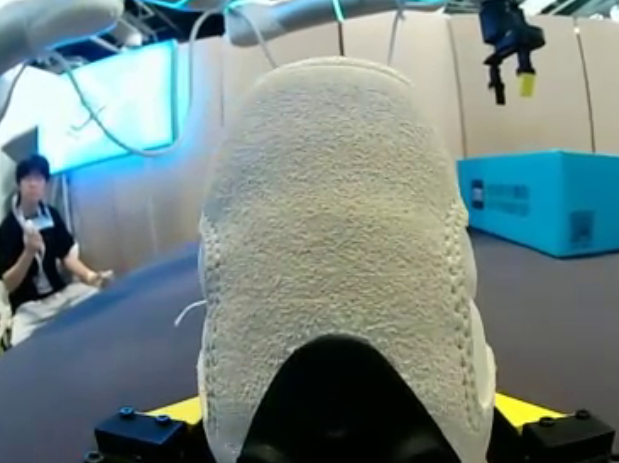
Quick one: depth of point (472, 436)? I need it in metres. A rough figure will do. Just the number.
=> 0.06
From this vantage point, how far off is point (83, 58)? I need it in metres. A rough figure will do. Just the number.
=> 1.95
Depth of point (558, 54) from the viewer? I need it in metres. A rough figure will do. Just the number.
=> 1.50
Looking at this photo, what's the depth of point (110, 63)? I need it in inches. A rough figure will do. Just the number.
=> 70
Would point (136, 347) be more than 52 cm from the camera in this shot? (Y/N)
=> N.
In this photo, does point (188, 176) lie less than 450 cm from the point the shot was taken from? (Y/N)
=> Y.
